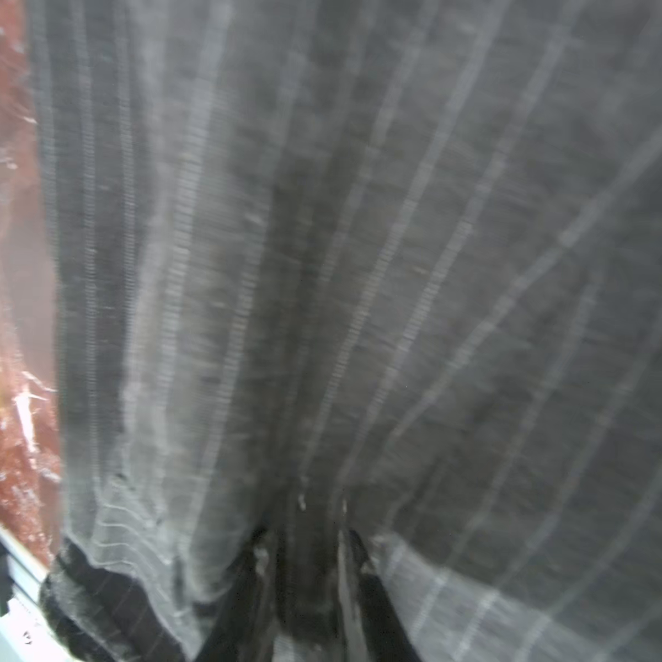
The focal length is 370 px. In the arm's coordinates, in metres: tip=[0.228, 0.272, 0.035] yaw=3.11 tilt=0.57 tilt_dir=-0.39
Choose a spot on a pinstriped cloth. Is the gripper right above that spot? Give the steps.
Pinstriped cloth: pixel (449, 246)
Spot straight below the gripper: (314, 522)
Gap right in the picture ≈ 0.027 m
Gap up in the picture ≈ 0.070 m
Picture right, in the arm's axes = (cos(yaw), sin(yaw)) = (cos(3.11), sin(3.11)) = (-1.000, 0.032)
Picture up, in the arm's axes = (-sin(yaw), cos(yaw)) = (-0.032, -1.000)
Move = gap right × picture right + gap up × picture up = 0.027 × (-1.000, 0.032) + 0.070 × (-0.032, -1.000) = (-0.029, -0.069) m
New position = tip + move = (0.228, 0.272) + (-0.029, -0.069) = (0.199, 0.203) m
Distance to move = √((-0.029)² + (-0.069)²) = 0.075 m
Lined up (within 0.02 m)? 0.075 ≥ 0.02, so no
